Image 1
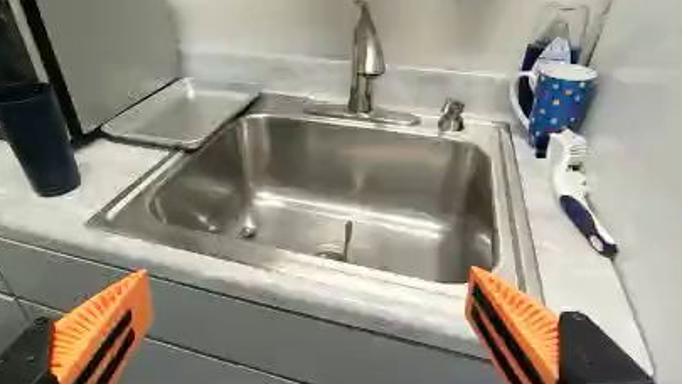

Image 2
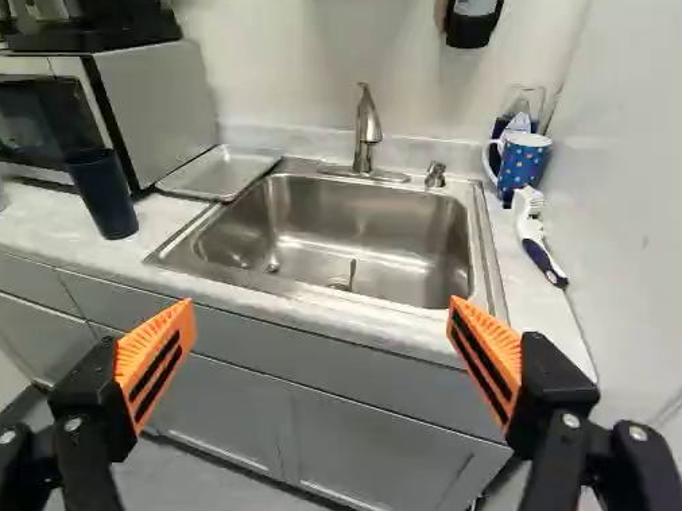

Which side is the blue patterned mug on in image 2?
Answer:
Right.
